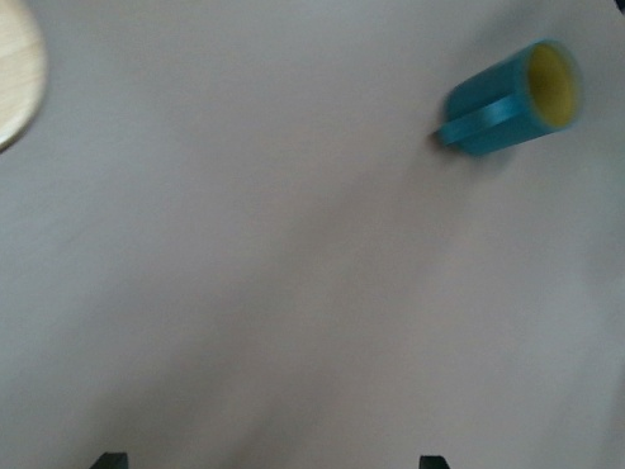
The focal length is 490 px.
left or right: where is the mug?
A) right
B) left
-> A
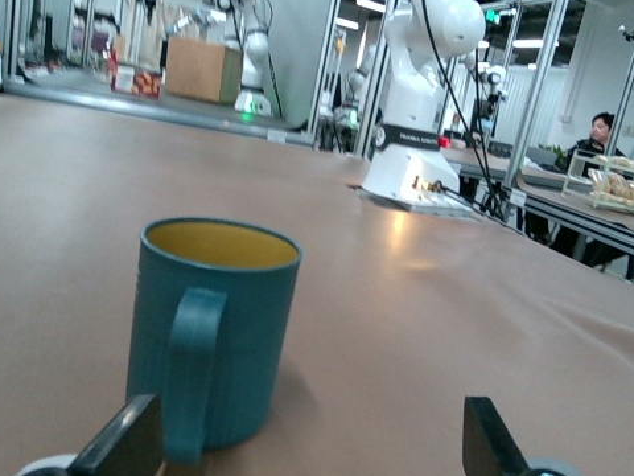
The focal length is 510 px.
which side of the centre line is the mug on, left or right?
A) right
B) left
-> B
